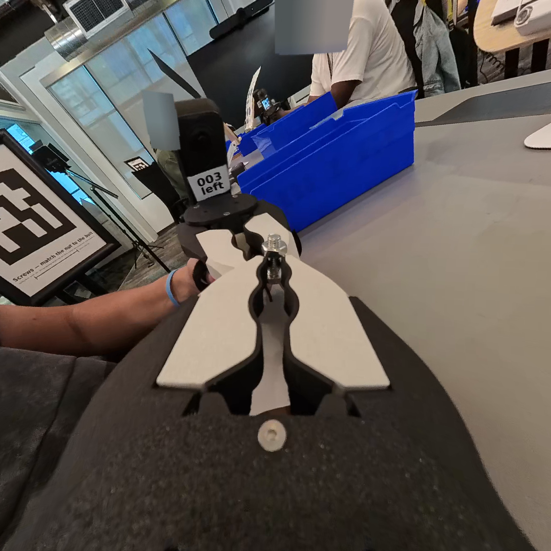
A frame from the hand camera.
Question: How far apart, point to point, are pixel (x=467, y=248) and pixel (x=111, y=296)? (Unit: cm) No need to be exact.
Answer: The distance is about 44 cm.

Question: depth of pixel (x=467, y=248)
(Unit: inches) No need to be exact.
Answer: 9 in, roughly.

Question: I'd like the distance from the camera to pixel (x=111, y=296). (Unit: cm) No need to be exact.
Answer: The depth is 34 cm.

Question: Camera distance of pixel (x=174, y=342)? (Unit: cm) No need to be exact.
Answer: It's about 7 cm away.

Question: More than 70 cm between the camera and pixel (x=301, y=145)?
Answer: no

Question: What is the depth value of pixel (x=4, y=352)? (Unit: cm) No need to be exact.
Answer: Pixel (x=4, y=352) sits about 23 cm away.

